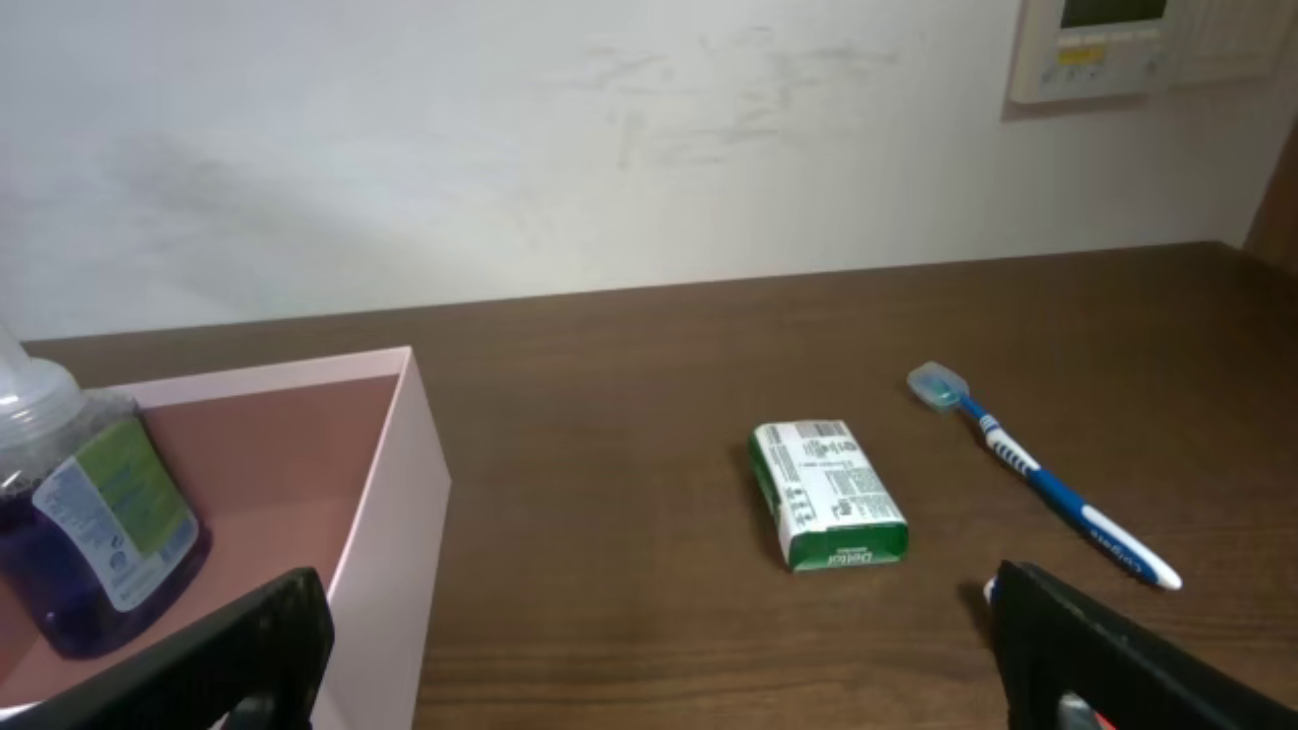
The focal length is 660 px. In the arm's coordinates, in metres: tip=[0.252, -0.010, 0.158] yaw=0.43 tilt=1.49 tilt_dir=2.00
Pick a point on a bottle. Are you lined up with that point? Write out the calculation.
Bottle: pixel (106, 538)
Spot straight below the gripper: below the picture
Error right in the picture ≈ -0.248 m
Error up in the picture ≈ 0.148 m
Picture right, in the arm's axes = (cos(yaw), sin(yaw)) = (cos(0.43), sin(0.43)) = (0.909, 0.417)
Picture up, in the arm's axes = (-sin(yaw), cos(yaw)) = (-0.417, 0.909)
Move = error right × picture right + error up × picture up = -0.248 × (0.909, 0.417) + 0.148 × (-0.417, 0.909) = (-0.287, 0.031) m
New position = tip + move = (0.252, -0.010) + (-0.287, 0.031) = (-0.035, 0.021) m
Distance to move = √((-0.287)² + 0.031²) = 0.289 m
Lined up (within 0.02 m)? 0.289 ≥ 0.02, so no
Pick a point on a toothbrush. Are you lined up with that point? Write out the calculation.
Toothbrush: pixel (940, 386)
Spot straight below the gripper: below the picture
Error right in the picture ≈ 0.178 m
Error up in the picture ≈ 0.295 m
Picture right, in the arm's axes = (cos(yaw), sin(yaw)) = (cos(0.43), sin(0.43)) = (0.909, 0.417)
Picture up, in the arm's axes = (-sin(yaw), cos(yaw)) = (-0.417, 0.909)
Move = error right × picture right + error up × picture up = 0.178 × (0.909, 0.417) + 0.295 × (-0.417, 0.909) = (0.039, 0.342) m
New position = tip + move = (0.252, -0.010) + (0.039, 0.342) = (0.291, 0.332) m
Distance to move = √(0.039² + 0.342²) = 0.344 m
Lined up (within 0.02 m)? 0.344 ≥ 0.02, so no
